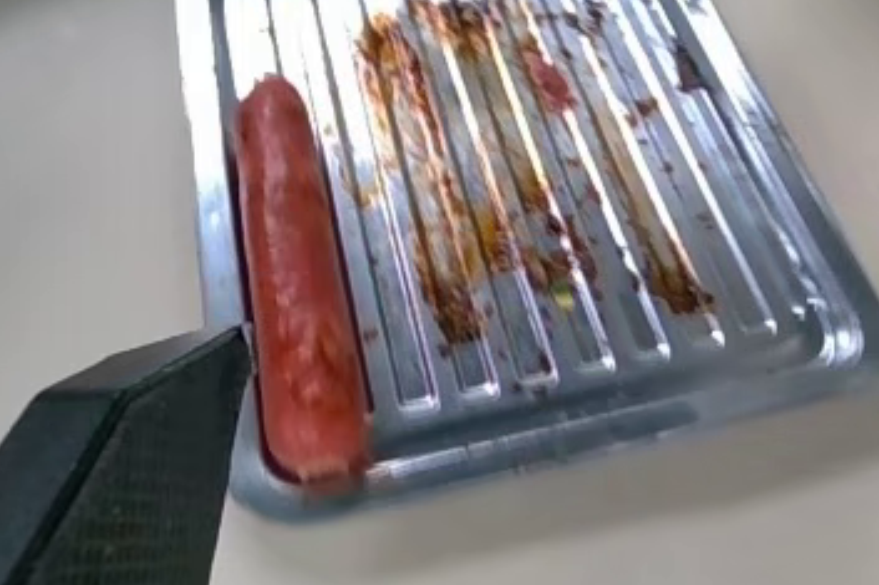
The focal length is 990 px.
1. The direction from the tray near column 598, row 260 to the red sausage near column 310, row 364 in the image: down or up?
Down
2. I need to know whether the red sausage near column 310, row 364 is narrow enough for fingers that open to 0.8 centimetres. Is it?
No
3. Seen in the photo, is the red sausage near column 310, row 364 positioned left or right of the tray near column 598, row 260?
Left
